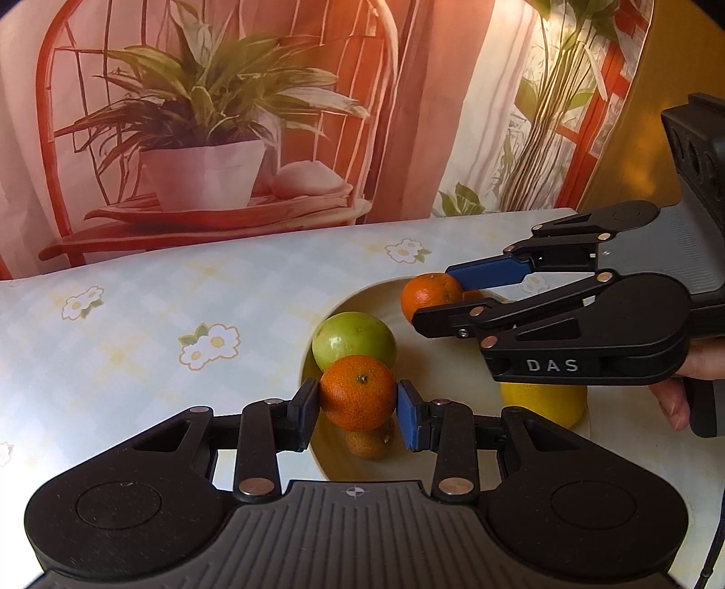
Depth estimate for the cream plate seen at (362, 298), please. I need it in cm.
Its depth is about 23.4 cm.
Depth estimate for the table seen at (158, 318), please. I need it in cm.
Depth: 22.8 cm.
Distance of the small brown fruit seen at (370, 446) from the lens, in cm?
Approximately 16.0 cm.
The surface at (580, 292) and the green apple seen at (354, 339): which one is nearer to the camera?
The surface at (580, 292) is closest.
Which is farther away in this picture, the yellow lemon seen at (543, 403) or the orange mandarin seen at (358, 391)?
I'd go with the yellow lemon.
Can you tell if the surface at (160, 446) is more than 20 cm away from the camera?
no
